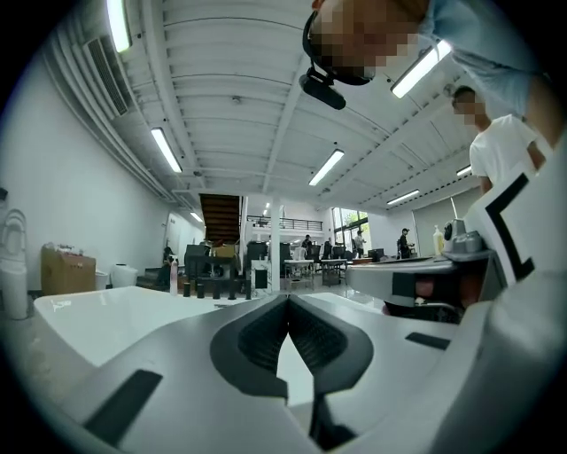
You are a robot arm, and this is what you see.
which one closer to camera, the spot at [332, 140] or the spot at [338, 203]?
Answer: spot at [332, 140]
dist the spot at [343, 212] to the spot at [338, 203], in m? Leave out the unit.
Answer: 1.19
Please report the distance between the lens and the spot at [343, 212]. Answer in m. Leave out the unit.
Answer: 5.66
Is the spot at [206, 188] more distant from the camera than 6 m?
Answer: no
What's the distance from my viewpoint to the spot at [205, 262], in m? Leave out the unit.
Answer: 2.72
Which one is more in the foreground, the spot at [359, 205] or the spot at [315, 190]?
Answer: spot at [315, 190]
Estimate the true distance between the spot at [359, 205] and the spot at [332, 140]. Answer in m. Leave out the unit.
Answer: 3.38
